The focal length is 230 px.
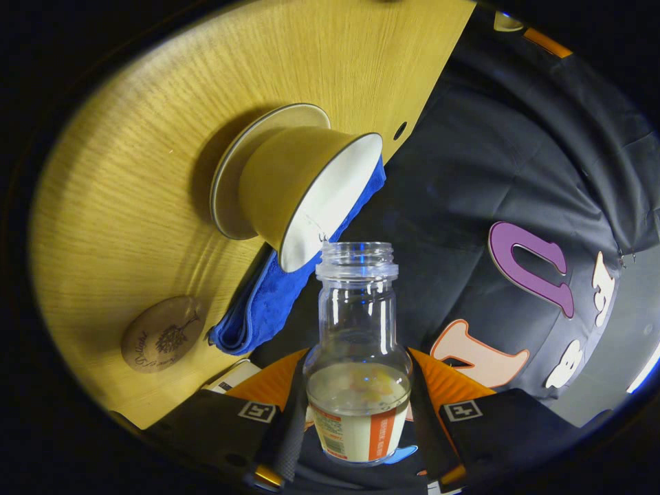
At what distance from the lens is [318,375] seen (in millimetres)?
95

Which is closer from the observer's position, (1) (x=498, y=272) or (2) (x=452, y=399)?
(2) (x=452, y=399)

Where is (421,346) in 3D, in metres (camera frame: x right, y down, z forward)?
(0.196, 0.250, 0.410)

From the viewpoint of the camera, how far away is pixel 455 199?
1.530 ft

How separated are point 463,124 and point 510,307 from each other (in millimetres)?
549

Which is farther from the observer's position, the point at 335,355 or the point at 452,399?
the point at 335,355

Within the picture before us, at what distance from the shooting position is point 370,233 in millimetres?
498

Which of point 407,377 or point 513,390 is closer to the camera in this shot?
point 513,390

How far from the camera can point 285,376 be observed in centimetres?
9.6

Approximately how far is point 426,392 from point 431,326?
40.6 centimetres

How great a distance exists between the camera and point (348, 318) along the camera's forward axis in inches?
3.94

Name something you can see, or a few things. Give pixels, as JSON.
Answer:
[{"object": "teacup", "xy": [306, 188]}, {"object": "water bottle", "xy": [357, 343]}, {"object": "round wooden coaster", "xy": [163, 335]}, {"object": "blue cloth", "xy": [269, 310]}]

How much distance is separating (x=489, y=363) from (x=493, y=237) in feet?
1.182

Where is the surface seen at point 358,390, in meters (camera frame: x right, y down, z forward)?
(0.011, 0.077, 0.083)

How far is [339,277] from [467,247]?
46.5 centimetres

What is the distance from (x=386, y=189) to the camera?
0.515 m

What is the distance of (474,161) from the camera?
1.385ft

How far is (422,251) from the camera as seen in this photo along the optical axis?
1.514 ft
